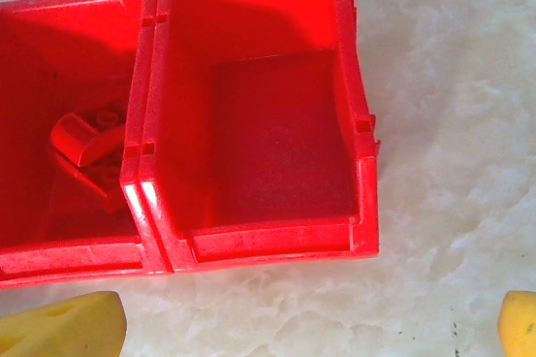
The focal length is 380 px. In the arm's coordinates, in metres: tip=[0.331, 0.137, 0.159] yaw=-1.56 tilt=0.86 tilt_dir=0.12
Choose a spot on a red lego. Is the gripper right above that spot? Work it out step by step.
Red lego: at (87, 139)
Where the gripper would land: (342, 322)
Error right in the image ≈ -0.158 m
Error up in the image ≈ 0.109 m
Image right, in the arm's axes = (cos(yaw), sin(yaw)) = (cos(-1.56), sin(-1.56)) = (0.011, -1.000)
Image up, in the arm's axes = (-sin(yaw), cos(yaw)) = (1.000, 0.011)
Move = error right · image right + error up · image up = -0.158 · (0.011, -1.000) + 0.109 · (1.000, 0.011) = (0.107, 0.159) m
New position = tip + move = (0.331, 0.137) + (0.107, 0.159) = (0.438, 0.296) m
Distance to move = √(0.107² + 0.159²) = 0.192 m
Lined up (within 0.02 m)? 0.192 ≥ 0.02, so no
